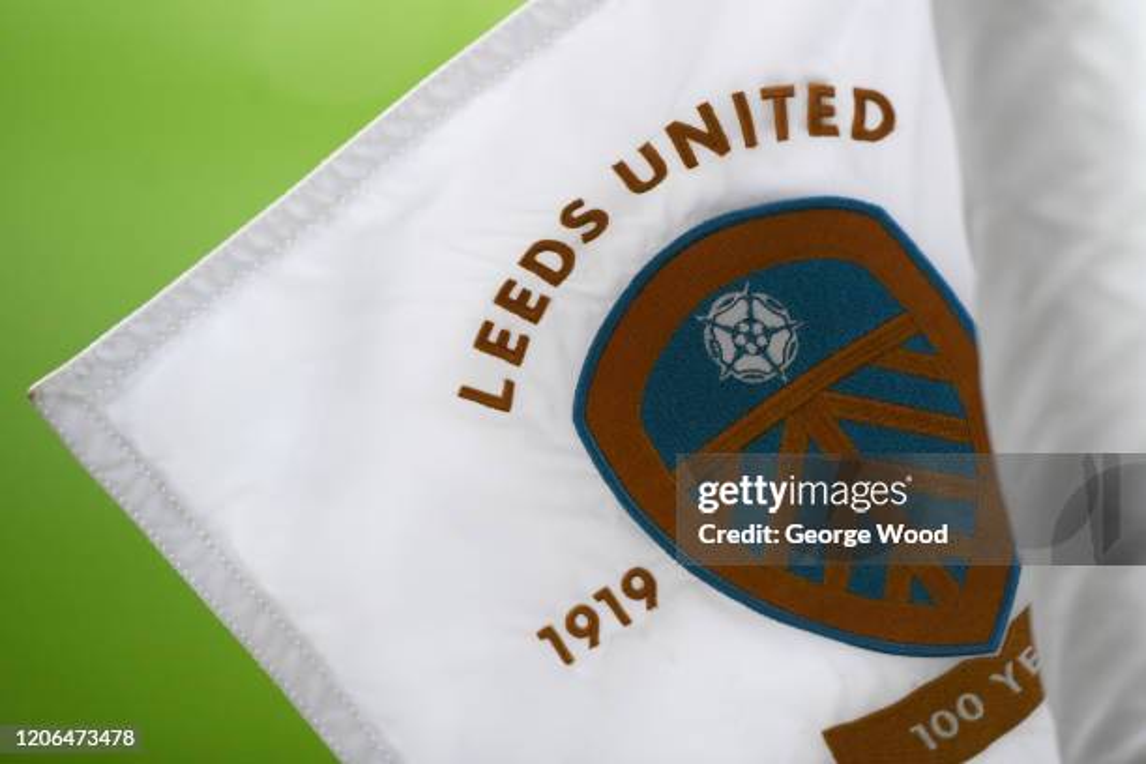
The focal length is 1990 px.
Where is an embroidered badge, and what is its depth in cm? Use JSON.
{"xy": [800, 390], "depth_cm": 61.9}
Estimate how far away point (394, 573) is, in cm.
61.1
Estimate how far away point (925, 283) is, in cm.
61.7
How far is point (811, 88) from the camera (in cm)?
61.0
